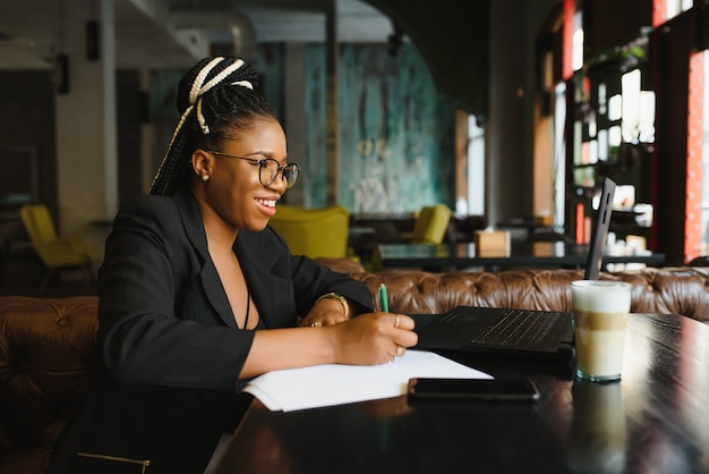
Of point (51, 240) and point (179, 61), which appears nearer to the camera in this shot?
point (51, 240)

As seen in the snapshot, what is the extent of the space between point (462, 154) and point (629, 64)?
24.6 feet

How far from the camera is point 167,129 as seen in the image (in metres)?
12.8

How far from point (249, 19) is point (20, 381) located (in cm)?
919

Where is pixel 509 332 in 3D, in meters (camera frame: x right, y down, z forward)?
(0.29, 0.18, 1.27)

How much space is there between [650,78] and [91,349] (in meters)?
3.91

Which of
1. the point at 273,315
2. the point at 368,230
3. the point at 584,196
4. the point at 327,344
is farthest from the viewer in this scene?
the point at 368,230

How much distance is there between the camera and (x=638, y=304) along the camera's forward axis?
6.75ft

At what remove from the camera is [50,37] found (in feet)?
32.2

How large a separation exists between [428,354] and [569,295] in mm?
1081

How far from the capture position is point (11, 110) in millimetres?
12672

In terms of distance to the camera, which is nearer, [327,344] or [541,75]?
[327,344]

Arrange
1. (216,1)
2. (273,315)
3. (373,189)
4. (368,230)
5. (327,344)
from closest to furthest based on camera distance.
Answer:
(327,344) → (273,315) → (368,230) → (216,1) → (373,189)

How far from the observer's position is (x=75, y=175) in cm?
811

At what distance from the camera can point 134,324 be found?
3.13 ft

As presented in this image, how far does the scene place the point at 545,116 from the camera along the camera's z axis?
7.39 meters

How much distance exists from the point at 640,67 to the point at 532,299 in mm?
3054

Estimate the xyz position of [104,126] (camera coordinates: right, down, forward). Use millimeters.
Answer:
(-2956, -1307, 8031)

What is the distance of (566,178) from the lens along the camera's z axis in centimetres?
645

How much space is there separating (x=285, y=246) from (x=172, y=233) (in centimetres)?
38

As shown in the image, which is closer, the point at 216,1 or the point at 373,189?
the point at 216,1

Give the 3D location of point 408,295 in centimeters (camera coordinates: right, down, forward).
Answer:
(16, 18, 204)

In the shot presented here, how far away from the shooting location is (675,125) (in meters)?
4.07
